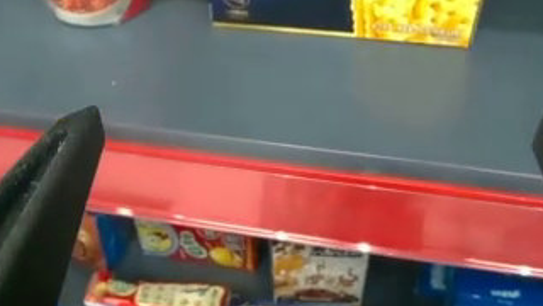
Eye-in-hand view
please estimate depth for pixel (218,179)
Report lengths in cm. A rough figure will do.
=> I'd estimate 26cm.
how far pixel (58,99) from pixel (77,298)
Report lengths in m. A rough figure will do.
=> They're about 0.43m apart.
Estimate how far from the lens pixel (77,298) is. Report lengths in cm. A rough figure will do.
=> I'd say 65cm.
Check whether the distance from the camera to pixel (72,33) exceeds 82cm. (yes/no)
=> no
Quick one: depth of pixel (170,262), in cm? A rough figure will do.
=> 68cm from the camera.
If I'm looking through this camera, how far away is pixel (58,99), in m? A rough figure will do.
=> About 0.29m from the camera.
